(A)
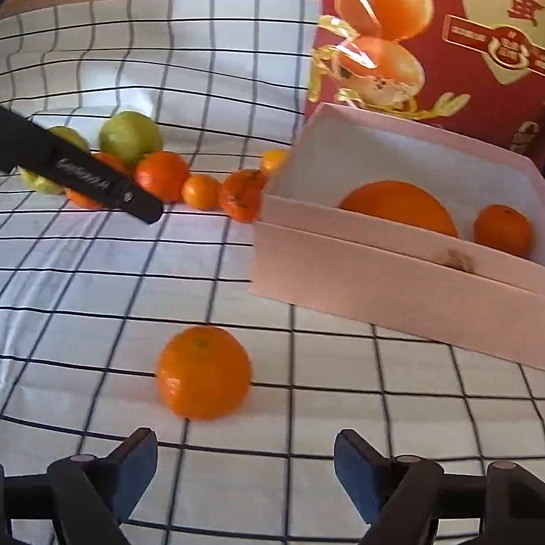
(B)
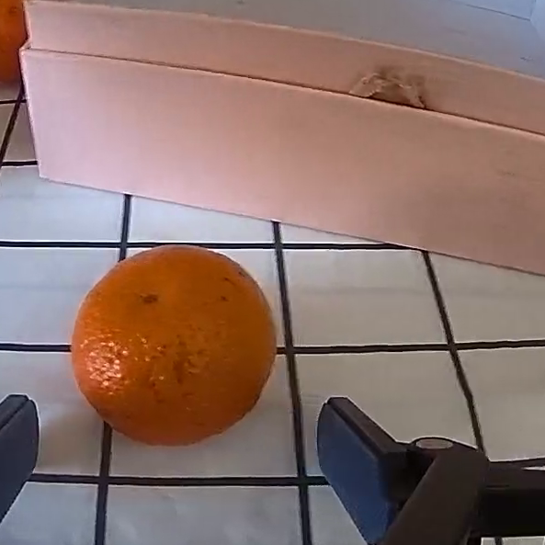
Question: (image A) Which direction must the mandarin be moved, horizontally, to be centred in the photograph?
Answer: left

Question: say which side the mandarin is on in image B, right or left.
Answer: left

